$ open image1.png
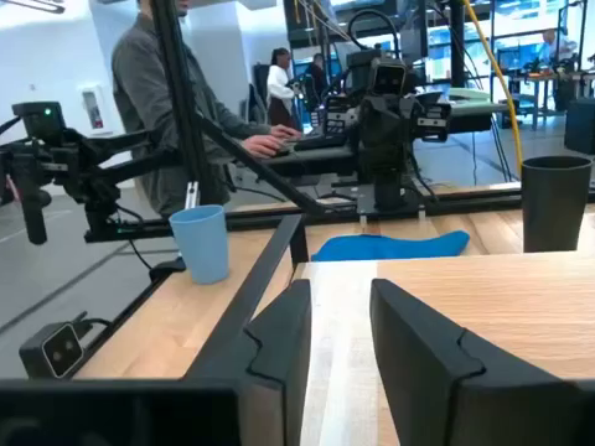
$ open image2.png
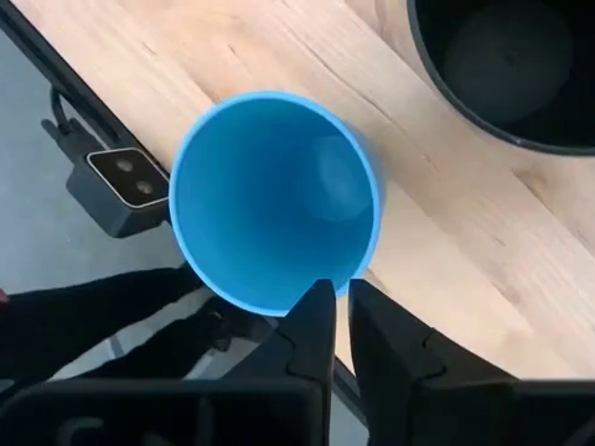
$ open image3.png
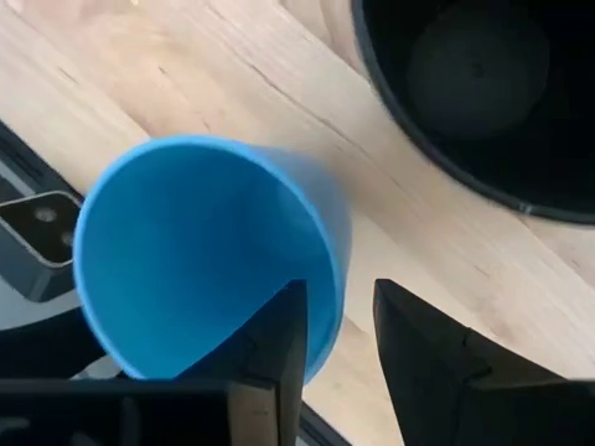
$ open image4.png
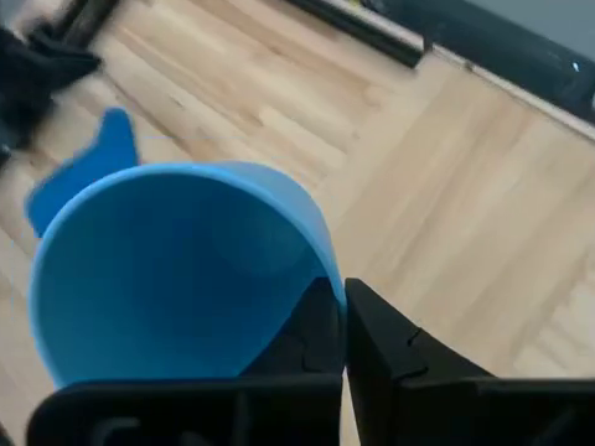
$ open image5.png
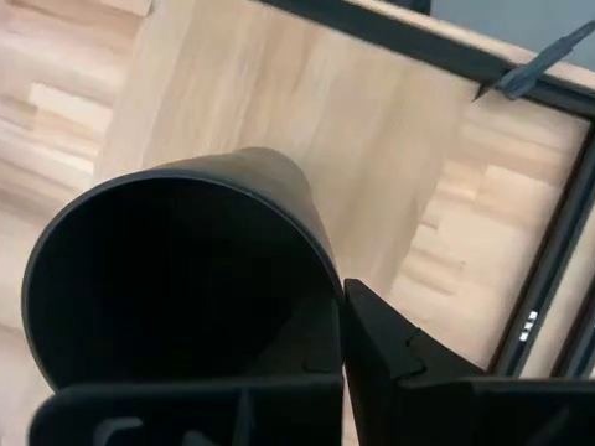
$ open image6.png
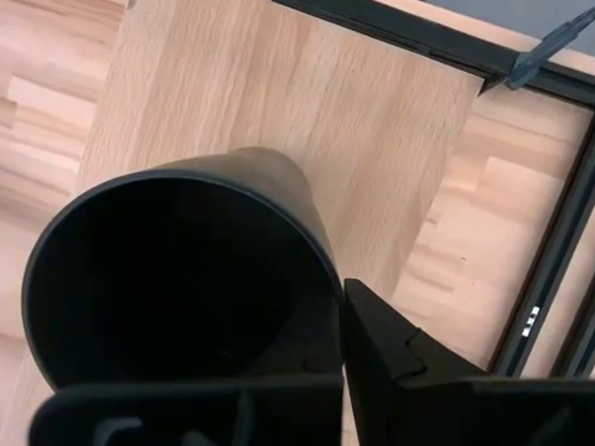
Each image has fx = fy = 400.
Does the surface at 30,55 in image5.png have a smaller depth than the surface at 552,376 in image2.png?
Nope
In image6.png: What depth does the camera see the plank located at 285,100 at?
223 mm
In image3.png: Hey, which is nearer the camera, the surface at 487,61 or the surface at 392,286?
The surface at 392,286
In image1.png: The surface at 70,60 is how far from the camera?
5160 mm
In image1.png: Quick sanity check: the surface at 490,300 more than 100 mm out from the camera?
Yep
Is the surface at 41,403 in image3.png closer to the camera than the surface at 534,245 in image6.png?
Yep
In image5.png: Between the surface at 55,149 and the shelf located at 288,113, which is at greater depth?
The surface at 55,149
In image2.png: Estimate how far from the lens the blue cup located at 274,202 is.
202 mm
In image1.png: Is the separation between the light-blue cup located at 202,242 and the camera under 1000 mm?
Yep
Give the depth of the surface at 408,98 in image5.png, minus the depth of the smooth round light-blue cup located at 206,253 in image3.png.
65 mm
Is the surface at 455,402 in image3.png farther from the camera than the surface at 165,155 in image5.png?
Nope
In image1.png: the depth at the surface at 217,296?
549 mm
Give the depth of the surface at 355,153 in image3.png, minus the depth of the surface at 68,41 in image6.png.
-198 mm
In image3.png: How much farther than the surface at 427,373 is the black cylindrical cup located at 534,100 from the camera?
94 mm
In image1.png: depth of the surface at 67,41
5103 mm
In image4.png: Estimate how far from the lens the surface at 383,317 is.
81 mm
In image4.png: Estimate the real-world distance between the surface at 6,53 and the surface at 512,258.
540 mm
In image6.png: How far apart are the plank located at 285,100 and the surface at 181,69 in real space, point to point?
62 mm
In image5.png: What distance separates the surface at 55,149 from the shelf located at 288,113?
303 mm
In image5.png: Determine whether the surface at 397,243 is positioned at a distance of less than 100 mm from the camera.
Nope
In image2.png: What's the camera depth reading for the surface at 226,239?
166 mm
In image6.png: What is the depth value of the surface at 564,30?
314 mm
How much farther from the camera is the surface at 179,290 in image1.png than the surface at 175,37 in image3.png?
386 mm
